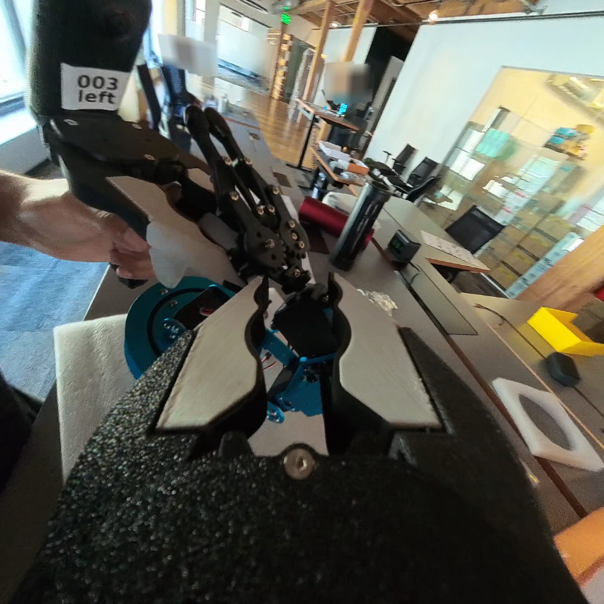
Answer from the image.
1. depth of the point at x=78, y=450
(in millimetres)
Roughly 212 millimetres.
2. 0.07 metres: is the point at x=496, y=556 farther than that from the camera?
No.
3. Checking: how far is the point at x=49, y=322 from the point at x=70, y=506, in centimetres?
Roughly 182.3 centimetres.
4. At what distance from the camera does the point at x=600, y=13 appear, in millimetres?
Roughly 2859 millimetres.
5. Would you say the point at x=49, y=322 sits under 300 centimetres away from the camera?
Yes.
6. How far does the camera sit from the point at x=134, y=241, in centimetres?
Roughly 19.1 centimetres.
